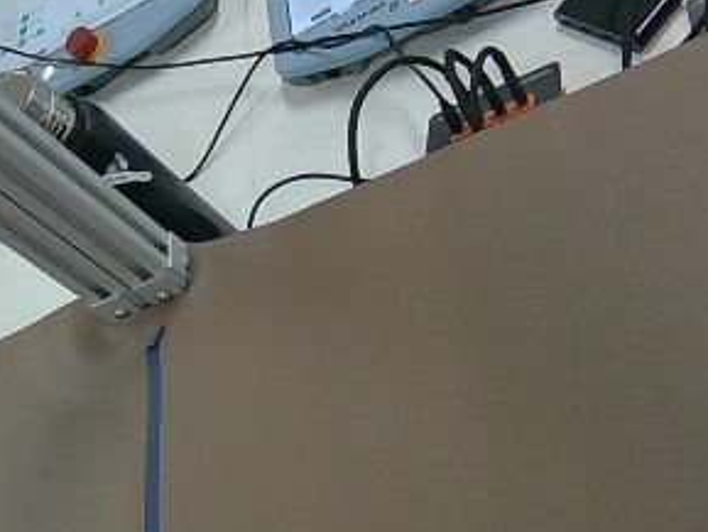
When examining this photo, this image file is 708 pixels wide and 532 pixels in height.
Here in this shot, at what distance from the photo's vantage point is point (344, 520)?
21.78 inches

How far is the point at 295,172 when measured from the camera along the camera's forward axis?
33.37 inches

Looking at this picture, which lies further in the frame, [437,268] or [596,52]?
[596,52]

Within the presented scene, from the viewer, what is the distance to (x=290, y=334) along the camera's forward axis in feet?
2.065

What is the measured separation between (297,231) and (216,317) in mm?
69

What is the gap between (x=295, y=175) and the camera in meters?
0.846

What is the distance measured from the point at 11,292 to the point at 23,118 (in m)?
0.404

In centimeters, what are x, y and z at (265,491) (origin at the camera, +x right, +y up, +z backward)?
(-4.6, -11.8, -58.5)

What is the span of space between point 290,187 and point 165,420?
25.1 centimetres

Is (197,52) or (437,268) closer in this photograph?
(437,268)

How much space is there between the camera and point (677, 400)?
1.644ft

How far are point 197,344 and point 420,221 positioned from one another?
0.151 m

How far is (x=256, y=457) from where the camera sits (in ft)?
1.968

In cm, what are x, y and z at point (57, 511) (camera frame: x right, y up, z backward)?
(-17.6, -14.5, -65.4)

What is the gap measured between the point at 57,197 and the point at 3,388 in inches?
7.53

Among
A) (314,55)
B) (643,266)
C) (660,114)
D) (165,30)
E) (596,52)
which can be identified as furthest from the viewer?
(165,30)

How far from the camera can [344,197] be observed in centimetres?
66.0

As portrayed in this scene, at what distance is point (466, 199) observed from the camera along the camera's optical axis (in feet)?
2.012

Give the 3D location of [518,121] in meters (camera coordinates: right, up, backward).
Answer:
(0.087, 0.077, -0.622)

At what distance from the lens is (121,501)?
633 millimetres

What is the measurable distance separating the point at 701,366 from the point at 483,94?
0.899 ft

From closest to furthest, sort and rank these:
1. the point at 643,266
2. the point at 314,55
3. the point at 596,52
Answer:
the point at 643,266 → the point at 596,52 → the point at 314,55

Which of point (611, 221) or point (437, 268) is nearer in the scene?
point (611, 221)
